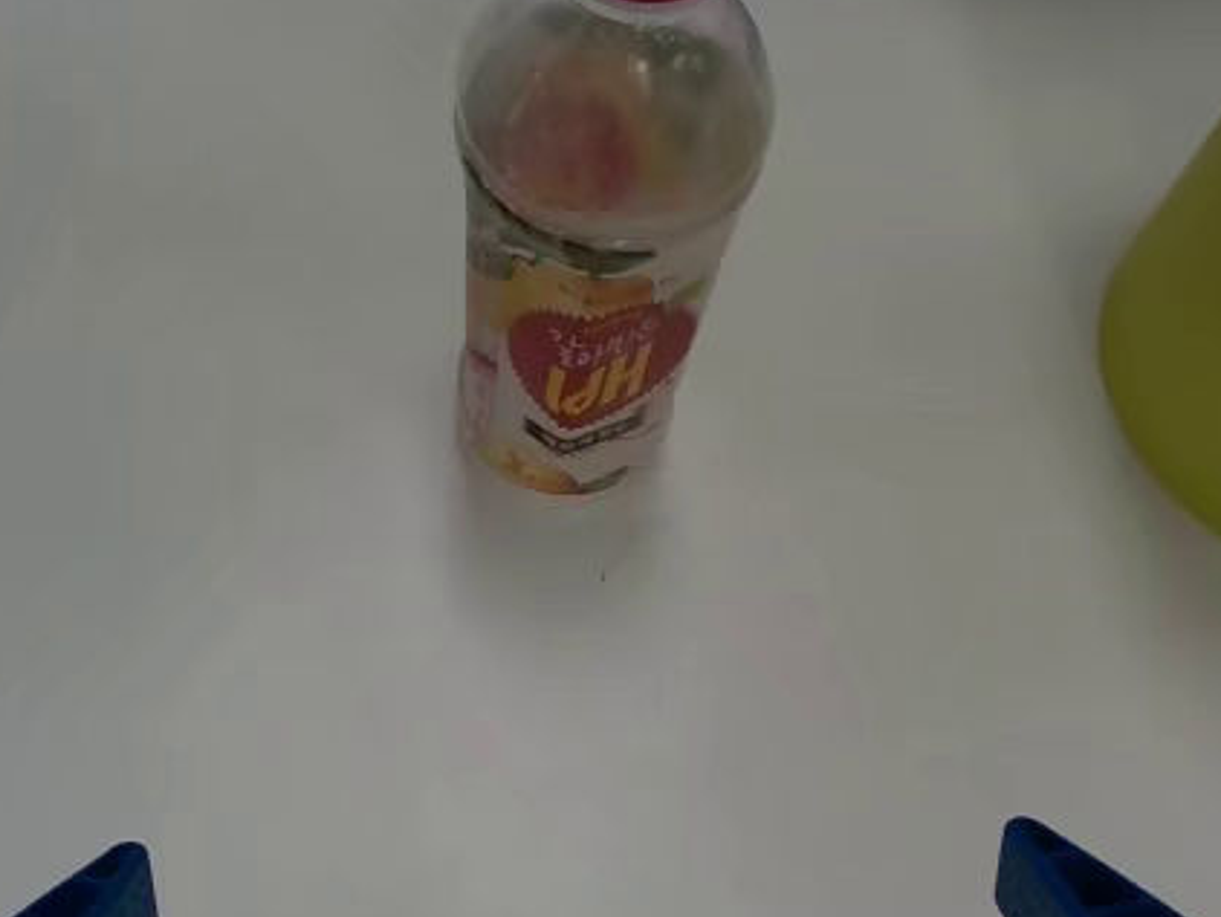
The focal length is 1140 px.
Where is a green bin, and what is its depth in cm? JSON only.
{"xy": [1205, 337], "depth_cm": 34.6}
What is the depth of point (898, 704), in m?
0.349
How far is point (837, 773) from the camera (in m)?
0.339
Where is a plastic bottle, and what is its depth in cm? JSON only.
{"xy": [609, 163], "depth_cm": 22.0}
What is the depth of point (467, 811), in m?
0.325
